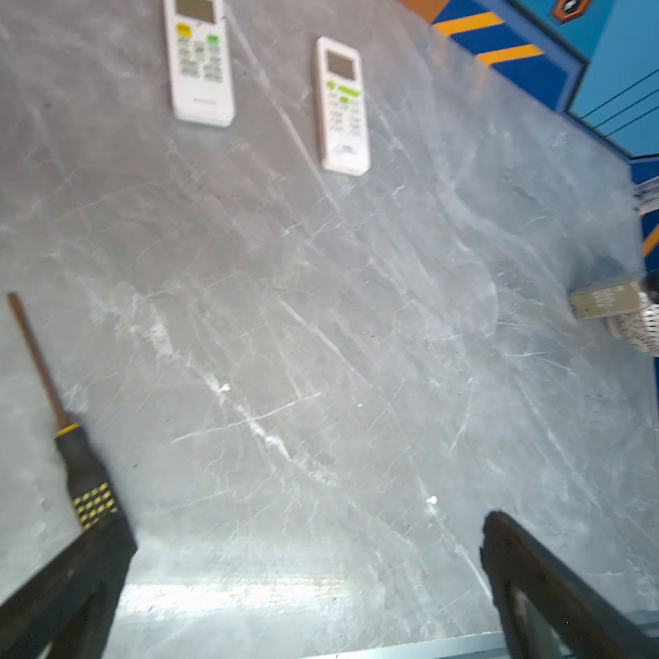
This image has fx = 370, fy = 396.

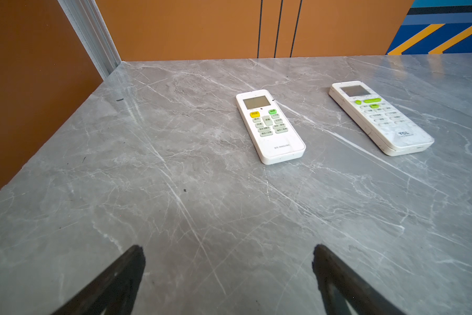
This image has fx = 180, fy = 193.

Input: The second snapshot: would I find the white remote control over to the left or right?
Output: right
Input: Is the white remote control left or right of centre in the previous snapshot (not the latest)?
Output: left
